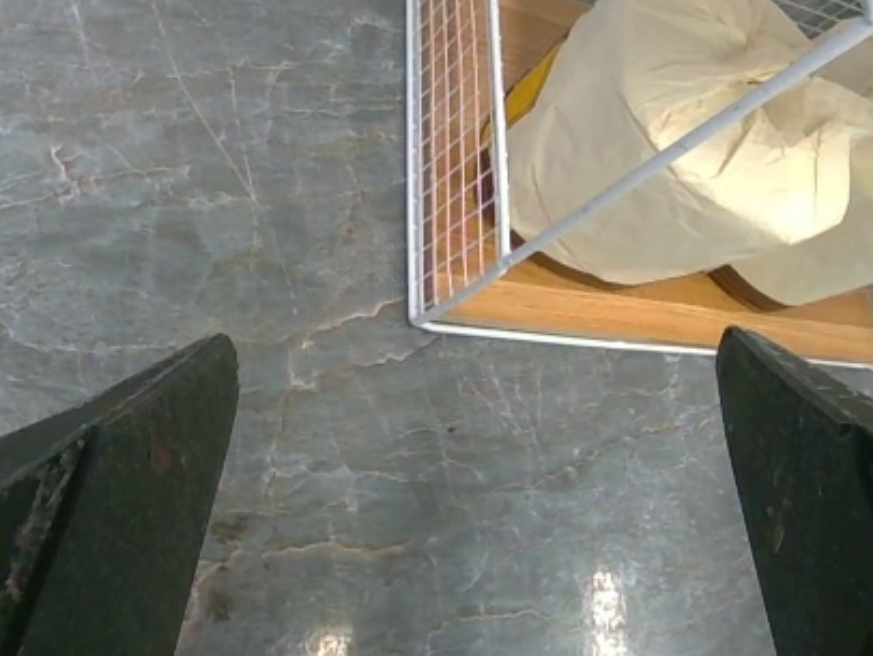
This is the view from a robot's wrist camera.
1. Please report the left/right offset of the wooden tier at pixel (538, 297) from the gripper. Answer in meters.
right by 0.027
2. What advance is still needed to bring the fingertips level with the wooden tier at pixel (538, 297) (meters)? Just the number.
0.148
